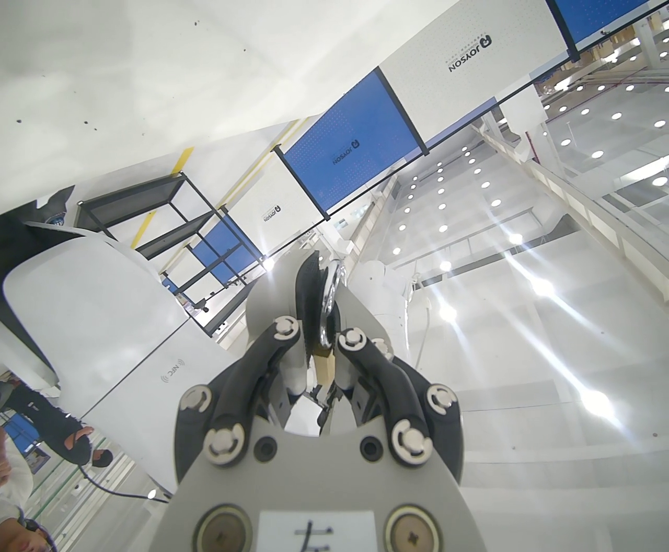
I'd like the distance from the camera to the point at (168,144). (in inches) 9.8 inches
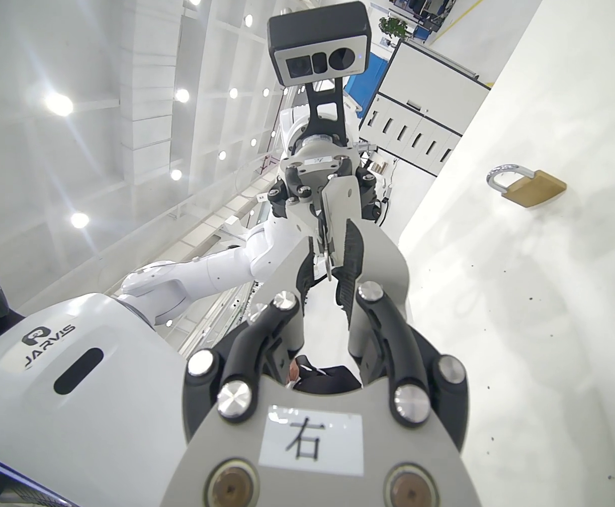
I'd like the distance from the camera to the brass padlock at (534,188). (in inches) 8.5 inches
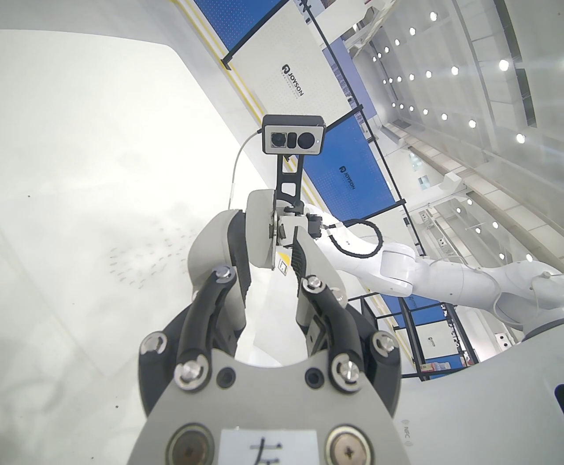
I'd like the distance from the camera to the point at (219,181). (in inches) 19.3 inches
